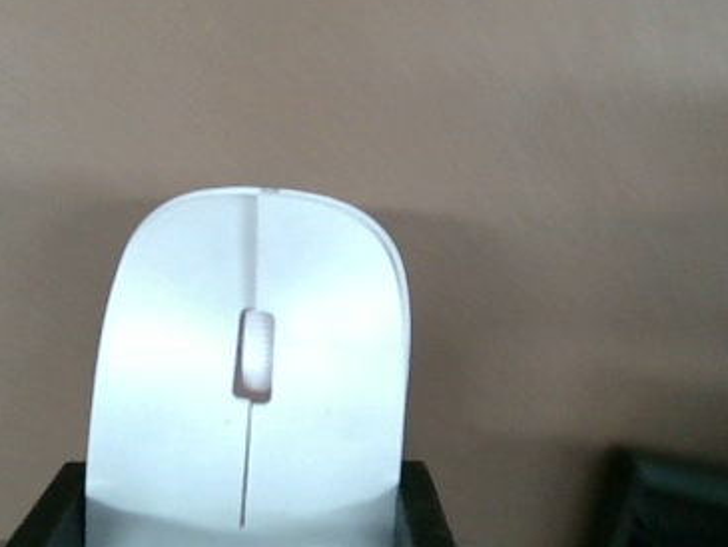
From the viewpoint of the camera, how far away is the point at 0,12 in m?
0.173

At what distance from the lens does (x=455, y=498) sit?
194 mm

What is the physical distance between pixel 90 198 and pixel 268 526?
0.088 metres

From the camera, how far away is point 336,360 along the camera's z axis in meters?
0.142

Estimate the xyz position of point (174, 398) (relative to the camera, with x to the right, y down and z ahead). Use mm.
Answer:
(-35, 23, 140)

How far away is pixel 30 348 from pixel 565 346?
130mm

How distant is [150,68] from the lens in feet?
0.581

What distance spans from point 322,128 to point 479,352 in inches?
2.58

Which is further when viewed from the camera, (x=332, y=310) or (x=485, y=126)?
(x=485, y=126)

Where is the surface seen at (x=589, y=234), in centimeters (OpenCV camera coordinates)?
(5.3, -1.0, 19.0)

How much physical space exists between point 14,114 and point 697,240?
16.6cm

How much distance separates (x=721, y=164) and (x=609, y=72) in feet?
0.114

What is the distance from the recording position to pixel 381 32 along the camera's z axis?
18.0cm

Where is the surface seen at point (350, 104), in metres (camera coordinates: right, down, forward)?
(-0.004, -0.040, 0.182)

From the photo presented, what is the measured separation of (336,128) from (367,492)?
0.273 ft

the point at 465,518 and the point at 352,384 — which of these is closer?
the point at 352,384

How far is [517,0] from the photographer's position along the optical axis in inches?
7.14

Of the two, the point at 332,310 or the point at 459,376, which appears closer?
the point at 332,310

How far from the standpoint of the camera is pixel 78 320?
183mm

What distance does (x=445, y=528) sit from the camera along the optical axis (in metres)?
0.137

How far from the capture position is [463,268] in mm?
188
